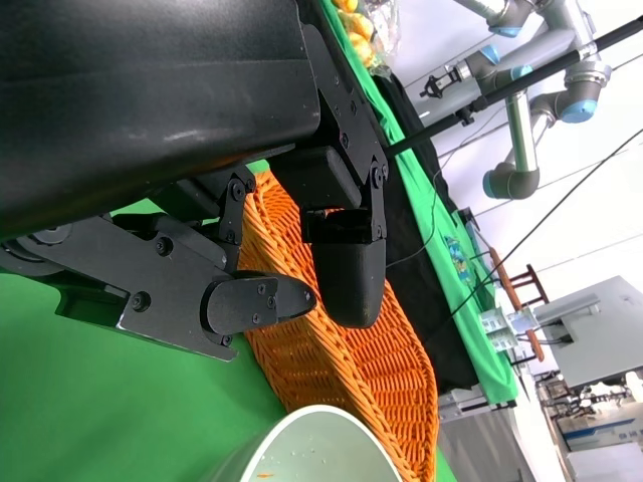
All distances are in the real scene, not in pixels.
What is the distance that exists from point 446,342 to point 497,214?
1210 mm

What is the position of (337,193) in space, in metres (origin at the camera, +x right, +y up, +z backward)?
(0.003, 0.015, -0.125)

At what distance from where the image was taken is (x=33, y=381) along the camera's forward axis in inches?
7.51

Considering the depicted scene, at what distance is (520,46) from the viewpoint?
149.8 cm

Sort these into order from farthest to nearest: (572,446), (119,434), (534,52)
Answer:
(572,446) > (534,52) > (119,434)

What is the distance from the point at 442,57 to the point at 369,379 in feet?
5.288

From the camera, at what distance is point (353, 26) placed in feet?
3.034

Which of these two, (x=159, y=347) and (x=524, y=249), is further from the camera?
(x=524, y=249)

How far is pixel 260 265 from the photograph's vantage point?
0.291m

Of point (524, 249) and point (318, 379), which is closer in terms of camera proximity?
point (318, 379)

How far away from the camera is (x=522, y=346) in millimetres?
1077

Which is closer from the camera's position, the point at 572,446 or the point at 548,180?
the point at 548,180

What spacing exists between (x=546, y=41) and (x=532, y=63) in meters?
0.083

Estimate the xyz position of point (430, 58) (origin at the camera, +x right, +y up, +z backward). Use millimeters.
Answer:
(439, 788, -1691)

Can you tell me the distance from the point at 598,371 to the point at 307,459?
1.232 m

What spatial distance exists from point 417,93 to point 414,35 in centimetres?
44.0

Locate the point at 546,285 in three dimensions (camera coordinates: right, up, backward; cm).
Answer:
(108.9, -22.1, -196.4)

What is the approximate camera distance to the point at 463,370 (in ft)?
3.163

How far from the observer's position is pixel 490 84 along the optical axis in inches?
52.99

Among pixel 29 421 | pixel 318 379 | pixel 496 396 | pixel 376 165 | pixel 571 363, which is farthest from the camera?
pixel 571 363

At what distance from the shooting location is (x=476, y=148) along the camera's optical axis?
185.9cm

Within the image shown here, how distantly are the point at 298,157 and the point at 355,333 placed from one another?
361 millimetres

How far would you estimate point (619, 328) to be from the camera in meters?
1.244
